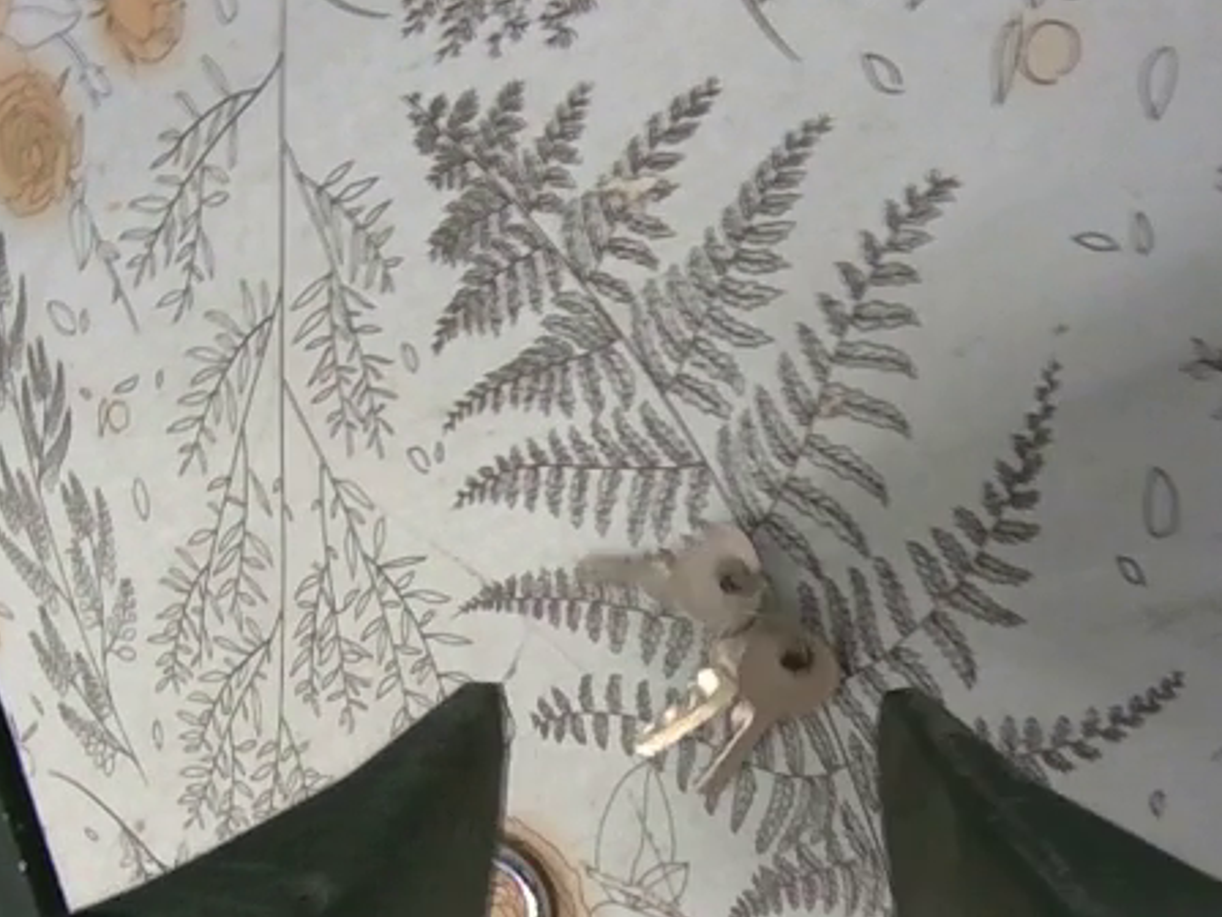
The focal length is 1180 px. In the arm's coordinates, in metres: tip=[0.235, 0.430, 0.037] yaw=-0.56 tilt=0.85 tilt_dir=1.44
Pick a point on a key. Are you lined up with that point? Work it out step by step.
Key: at (786, 664)
Where the gripper would land if lowered vertically: (778, 668)
Gap right in the image ~ 0.001 m
Gap up in the image ~ 0.001 m
Image right, in the arm's axes = (cos(yaw), sin(yaw)) = (cos(-0.56), sin(-0.56)) = (0.847, -0.531)
Image up, in the arm's axes = (-sin(yaw), cos(yaw)) = (0.531, 0.847)
Move = gap right * image right + gap up * image up = 0.001 * (0.847, -0.531) + 0.001 * (0.531, 0.847) = (0.001, 0.000) m
Target = tip + move = (0.235, 0.430) + (0.001, 0.000) = (0.236, 0.430) m
Length of the move = sqrt(0.001**2 + 0.000**2) = 0.001 m
Lined up (within 0.02 m)? 0.001 < 0.02, so yes
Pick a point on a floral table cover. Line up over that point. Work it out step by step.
Floral table cover: at (1190, 266)
Where the gripper would land if lowered vertically: (778, 668)
Gap right in the image ~ 0.054 m
Gap up in the image ~ 0.055 m
Image right, in the arm's axes = (cos(yaw), sin(yaw)) = (cos(-0.56), sin(-0.56)) = (0.847, -0.531)
Image up, in the arm's axes = (-sin(yaw), cos(yaw)) = (0.531, 0.847)
Move = gap right * image right + gap up * image up = 0.054 * (0.847, -0.531) + 0.055 * (0.531, 0.847) = (0.075, 0.018) m
Target = tip + move = (0.235, 0.430) + (0.075, 0.018) = (0.310, 0.448) m
Length of the move = sqrt(0.075**2 + 0.018**2) = 0.077 m
Lined up to begin with (within 0.02 m)? 0.077 >= 0.02, so no
